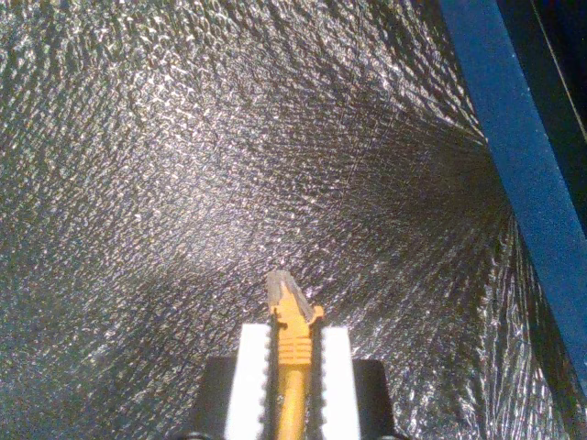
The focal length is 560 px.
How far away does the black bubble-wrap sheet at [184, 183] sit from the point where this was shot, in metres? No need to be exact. 0.39 metres
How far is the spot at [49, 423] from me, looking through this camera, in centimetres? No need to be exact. 35 centimetres
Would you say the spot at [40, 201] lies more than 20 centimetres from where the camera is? yes
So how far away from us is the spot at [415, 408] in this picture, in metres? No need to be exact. 0.37 metres
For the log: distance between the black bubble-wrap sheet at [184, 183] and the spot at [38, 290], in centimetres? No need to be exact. 12 centimetres
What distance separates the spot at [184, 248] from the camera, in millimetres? 383 millimetres
